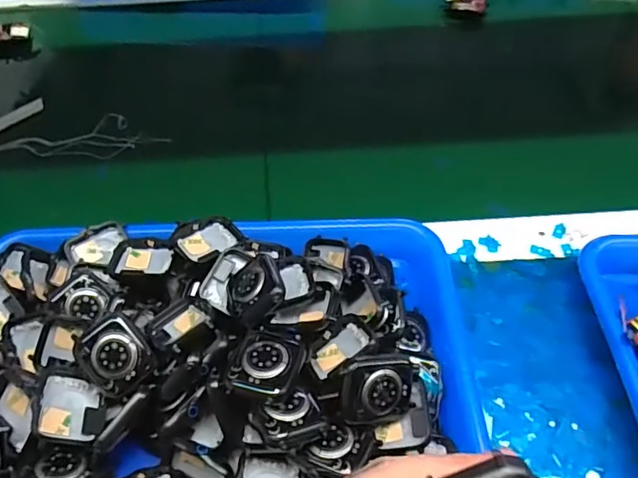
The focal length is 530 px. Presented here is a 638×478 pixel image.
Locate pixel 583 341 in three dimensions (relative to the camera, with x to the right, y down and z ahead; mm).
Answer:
(180, 71, 370)

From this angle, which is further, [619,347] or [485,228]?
[485,228]

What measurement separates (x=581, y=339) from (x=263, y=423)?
236 millimetres

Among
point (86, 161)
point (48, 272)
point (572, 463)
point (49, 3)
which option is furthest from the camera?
point (49, 3)

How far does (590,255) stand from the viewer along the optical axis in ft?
1.25

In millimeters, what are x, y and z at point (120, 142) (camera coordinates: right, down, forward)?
(-185, -89, 483)

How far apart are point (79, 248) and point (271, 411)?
0.629ft

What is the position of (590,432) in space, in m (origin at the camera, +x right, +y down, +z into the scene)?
(0.164, 0.118, 0.325)

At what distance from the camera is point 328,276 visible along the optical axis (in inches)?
13.30

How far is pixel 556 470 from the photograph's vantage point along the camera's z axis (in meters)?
0.31

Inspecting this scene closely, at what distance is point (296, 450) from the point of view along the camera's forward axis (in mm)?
265

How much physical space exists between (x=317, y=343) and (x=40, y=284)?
190mm

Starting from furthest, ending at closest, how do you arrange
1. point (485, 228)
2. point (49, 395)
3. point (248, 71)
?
point (248, 71) > point (485, 228) > point (49, 395)

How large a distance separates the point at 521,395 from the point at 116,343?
0.25m

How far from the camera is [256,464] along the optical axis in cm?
27.7

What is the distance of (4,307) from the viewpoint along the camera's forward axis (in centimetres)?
33.4

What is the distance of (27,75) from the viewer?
35.62 inches

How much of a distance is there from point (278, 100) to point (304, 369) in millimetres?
857

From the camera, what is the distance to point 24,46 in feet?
1.96

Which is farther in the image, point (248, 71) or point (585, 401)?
point (248, 71)

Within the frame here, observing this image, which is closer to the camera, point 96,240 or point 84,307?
point 84,307

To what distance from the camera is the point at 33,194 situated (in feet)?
1.79

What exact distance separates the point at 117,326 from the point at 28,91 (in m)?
0.81
